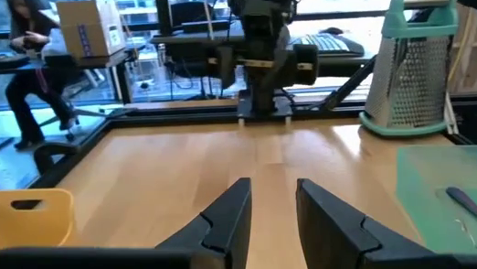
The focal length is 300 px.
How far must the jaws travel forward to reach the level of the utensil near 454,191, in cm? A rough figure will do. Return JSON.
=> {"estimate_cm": 27}
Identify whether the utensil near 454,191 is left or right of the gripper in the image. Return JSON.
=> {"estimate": "right"}
